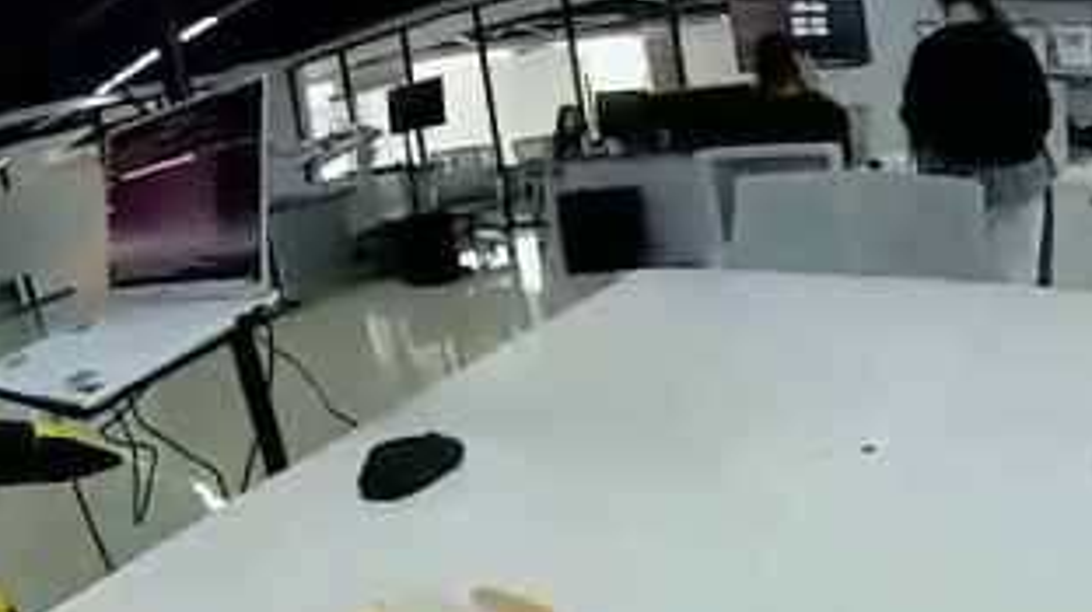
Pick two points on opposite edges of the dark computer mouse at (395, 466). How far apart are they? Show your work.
Physical size ≈ 8.3 cm
Endpoints: (362, 466), (456, 466)
Apparent size = 456 - 362 = 94 px
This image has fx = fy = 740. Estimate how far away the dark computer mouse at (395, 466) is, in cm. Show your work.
Distance = focal length × physical size / apparent size = 740 × 8.3 / 94 = 65.3 cm
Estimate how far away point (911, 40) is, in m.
3.952
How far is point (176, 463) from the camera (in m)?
2.771
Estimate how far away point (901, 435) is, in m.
0.570
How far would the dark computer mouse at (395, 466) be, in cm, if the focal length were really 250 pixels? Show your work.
Distance = focal length × physical size / apparent size = 250 × 8.3 / 94 = 22.1 cm
